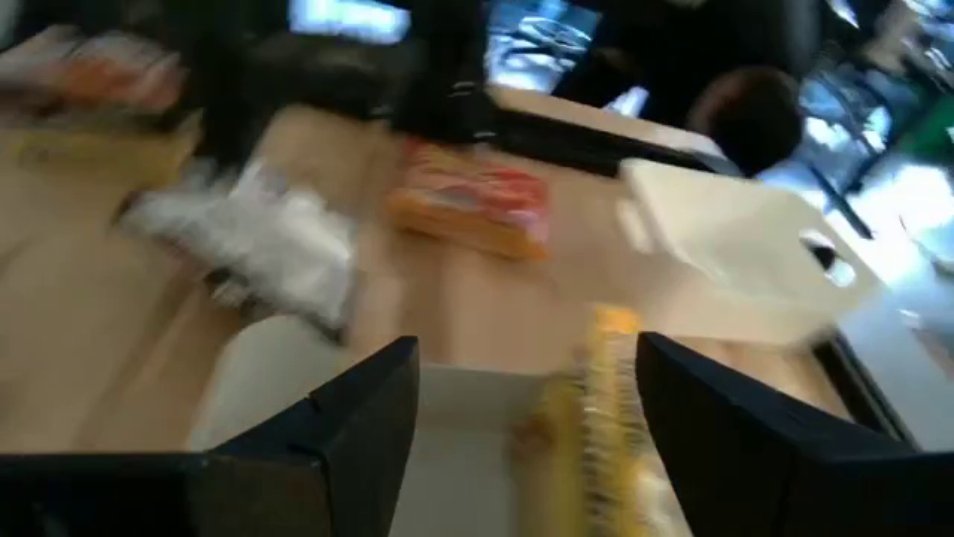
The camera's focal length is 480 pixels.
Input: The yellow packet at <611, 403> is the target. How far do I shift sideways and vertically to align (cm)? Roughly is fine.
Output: right 4 cm, down 6 cm
